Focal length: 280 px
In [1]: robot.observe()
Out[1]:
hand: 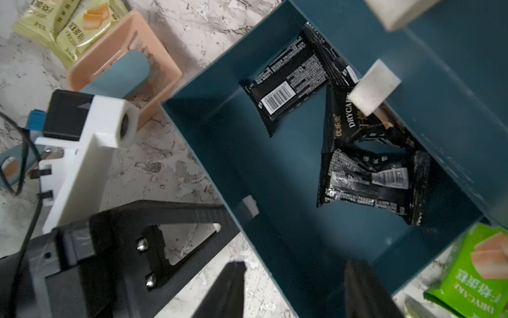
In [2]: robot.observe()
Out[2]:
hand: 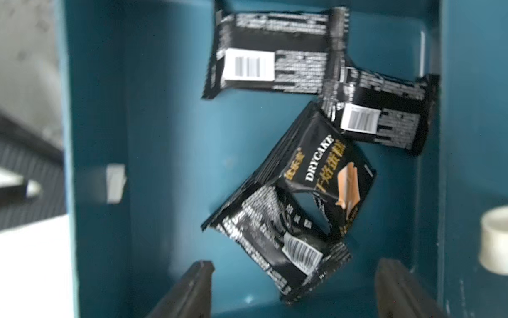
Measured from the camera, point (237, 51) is 15.1 centimetres away.
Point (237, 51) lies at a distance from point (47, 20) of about 9.6 centimetres.
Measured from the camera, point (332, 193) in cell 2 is 15.9 centimetres away.
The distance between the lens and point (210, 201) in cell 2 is 18.0 centimetres.
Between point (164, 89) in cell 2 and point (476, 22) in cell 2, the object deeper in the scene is point (164, 89) in cell 2.
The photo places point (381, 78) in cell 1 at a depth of 11.9 centimetres.
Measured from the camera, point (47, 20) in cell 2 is 14.8 centimetres away.
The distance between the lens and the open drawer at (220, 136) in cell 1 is 26.1 centimetres.
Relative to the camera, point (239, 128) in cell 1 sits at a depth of 25.8 centimetres.
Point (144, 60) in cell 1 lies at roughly 26.9 centimetres from the camera.
